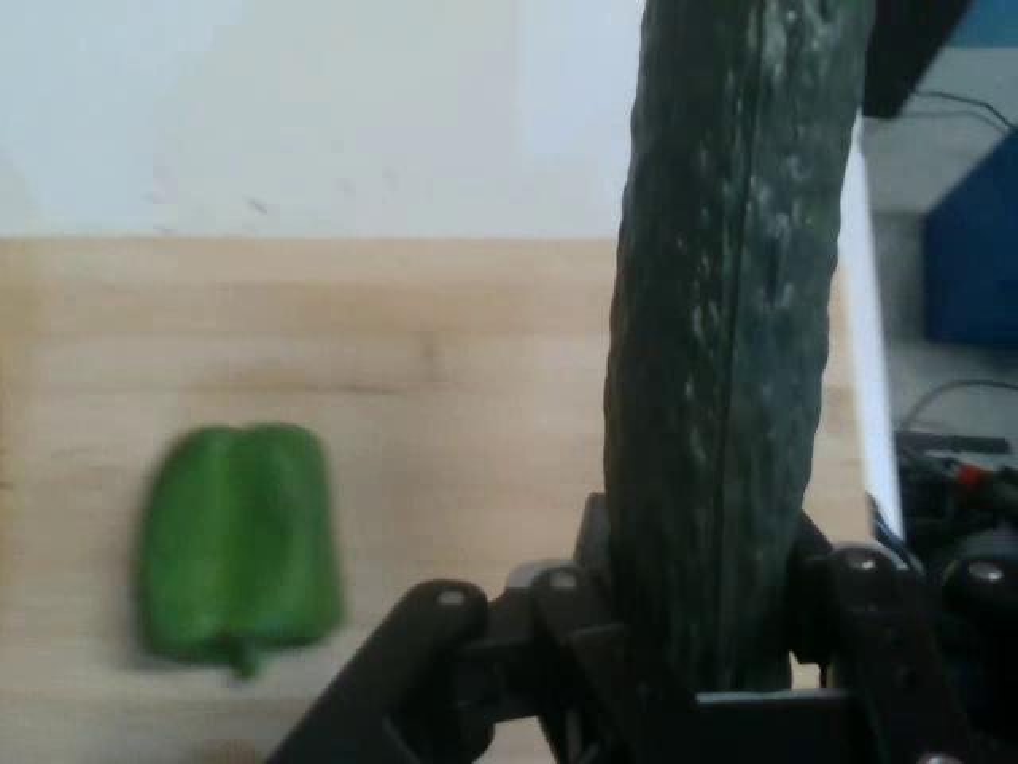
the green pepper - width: 2.6 inches
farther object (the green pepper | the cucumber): The green pepper
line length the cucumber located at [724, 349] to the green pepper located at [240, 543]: 8.8 inches
